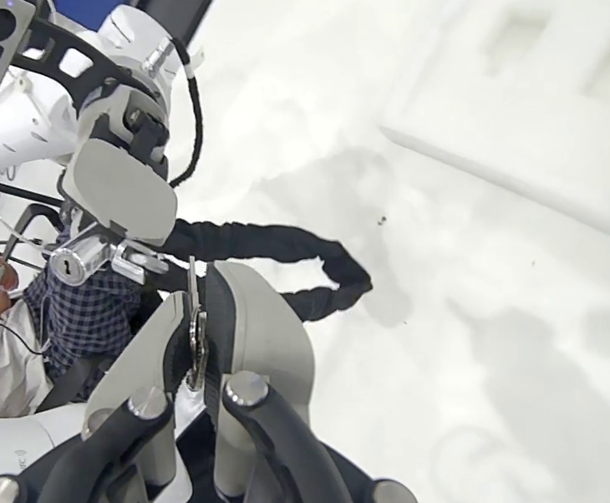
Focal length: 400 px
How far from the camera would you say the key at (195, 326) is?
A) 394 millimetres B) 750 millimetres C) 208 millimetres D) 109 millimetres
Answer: D
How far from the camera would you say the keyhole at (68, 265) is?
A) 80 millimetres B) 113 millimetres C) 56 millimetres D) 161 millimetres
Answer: D
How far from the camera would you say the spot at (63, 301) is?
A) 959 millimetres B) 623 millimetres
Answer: B
